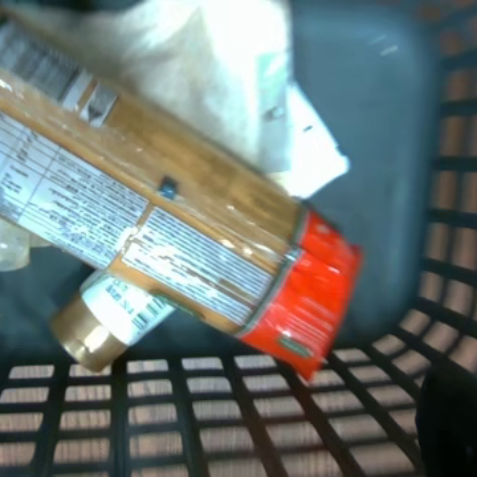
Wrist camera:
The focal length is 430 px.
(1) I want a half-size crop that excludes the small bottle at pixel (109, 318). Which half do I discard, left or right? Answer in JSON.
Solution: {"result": "left"}
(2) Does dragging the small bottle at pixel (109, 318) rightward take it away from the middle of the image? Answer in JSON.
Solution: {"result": "no"}
